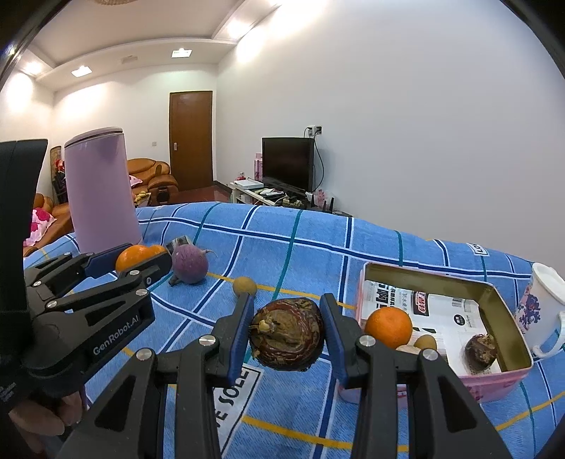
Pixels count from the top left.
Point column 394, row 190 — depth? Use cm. Depth: 121.9 centimetres.
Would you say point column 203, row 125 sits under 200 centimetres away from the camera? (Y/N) N
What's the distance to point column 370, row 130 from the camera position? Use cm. 123.4 centimetres, roughly.
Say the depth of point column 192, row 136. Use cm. Its depth is about 364.7 centimetres.
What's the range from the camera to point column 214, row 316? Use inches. The depth is 8.6 inches.
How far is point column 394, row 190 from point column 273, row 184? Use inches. About 47.9 inches, straight-line.
